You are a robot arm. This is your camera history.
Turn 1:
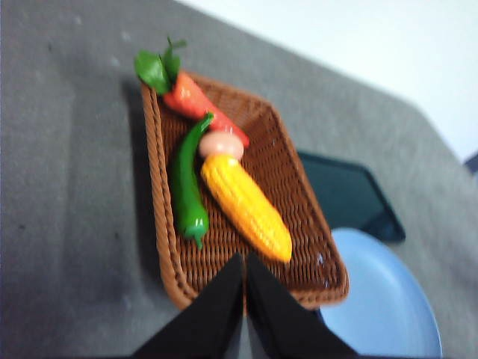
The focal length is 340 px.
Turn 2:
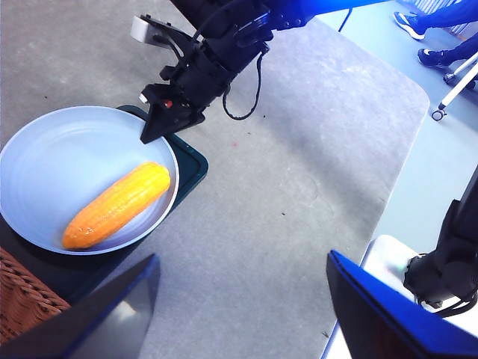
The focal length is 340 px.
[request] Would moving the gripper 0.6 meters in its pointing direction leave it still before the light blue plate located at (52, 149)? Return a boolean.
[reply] false
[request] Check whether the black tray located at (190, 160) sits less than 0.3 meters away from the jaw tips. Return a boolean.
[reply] false
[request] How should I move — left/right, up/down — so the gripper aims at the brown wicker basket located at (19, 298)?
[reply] 0.203 meters left, 0.135 meters down
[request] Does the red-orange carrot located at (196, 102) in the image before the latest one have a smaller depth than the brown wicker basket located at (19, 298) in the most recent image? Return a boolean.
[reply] false
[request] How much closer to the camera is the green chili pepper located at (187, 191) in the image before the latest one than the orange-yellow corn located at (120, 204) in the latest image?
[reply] 0.055 meters
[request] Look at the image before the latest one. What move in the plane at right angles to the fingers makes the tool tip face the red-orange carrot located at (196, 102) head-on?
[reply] 0.059 meters left, 0.016 meters up
